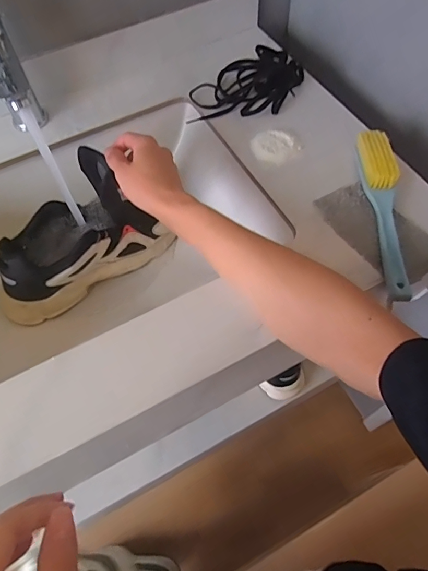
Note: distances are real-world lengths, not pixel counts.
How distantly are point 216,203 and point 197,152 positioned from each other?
8.5 centimetres

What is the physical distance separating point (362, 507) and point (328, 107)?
58.1 cm

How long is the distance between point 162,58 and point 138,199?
279 millimetres

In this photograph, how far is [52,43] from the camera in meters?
0.616

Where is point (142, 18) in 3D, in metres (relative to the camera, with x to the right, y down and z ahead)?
(-0.104, -0.386, 0.603)

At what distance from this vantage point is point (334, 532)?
23.79 inches

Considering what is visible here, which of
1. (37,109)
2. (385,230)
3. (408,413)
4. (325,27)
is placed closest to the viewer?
(408,413)

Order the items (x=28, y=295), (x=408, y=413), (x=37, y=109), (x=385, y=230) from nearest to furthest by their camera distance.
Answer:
1. (x=408, y=413)
2. (x=385, y=230)
3. (x=28, y=295)
4. (x=37, y=109)

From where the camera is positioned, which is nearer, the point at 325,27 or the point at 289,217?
the point at 289,217

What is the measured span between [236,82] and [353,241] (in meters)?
0.307

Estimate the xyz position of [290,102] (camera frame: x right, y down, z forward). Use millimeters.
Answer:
(108, -260, 592)

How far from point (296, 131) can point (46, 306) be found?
41.4 centimetres

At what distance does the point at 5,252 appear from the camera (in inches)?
20.39

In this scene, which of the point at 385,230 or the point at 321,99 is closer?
the point at 385,230

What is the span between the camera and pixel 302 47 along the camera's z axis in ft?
2.326

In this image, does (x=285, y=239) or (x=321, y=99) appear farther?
(x=321, y=99)

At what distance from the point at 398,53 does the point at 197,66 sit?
281 millimetres

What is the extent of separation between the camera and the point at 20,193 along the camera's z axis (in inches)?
25.17

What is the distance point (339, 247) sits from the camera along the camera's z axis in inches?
18.90

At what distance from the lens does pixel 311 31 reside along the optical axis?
673 mm

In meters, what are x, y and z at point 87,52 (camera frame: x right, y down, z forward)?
(-0.180, -0.331, 0.592)

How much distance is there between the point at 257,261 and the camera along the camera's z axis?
0.409 meters

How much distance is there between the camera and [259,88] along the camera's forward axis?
61.0 cm
